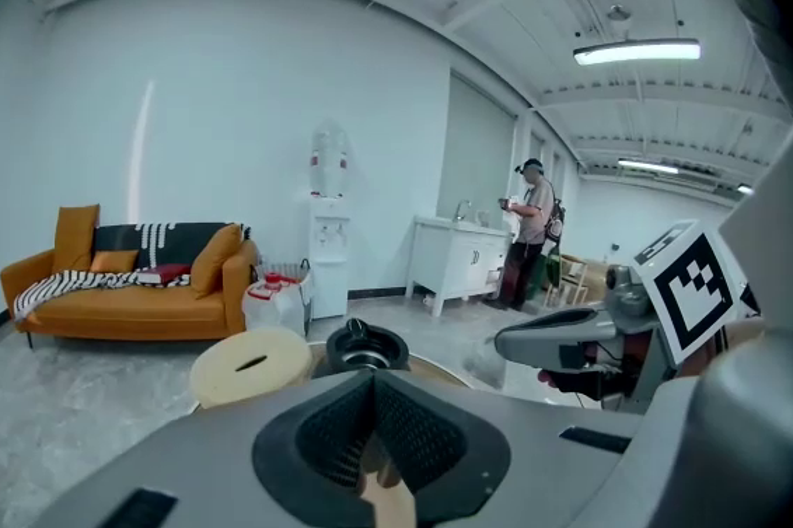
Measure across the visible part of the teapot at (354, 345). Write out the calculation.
Real span ≈ 9.4 cm
Opposite edges: (325, 347), (403, 342)
Span in the image = √((403 − 325)² + (347 − 342)²) = 78 px
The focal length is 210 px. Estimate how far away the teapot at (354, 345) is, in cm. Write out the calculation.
Depth = focal length × real span / span in the image = 210 × 9.4 / 78 = 25.3 cm
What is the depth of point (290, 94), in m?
1.23
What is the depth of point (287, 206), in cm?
147.8
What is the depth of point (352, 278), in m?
1.88
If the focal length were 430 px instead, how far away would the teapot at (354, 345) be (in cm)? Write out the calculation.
Depth = focal length × real span / span in the image = 430 × 9.4 / 78 = 51.8 cm
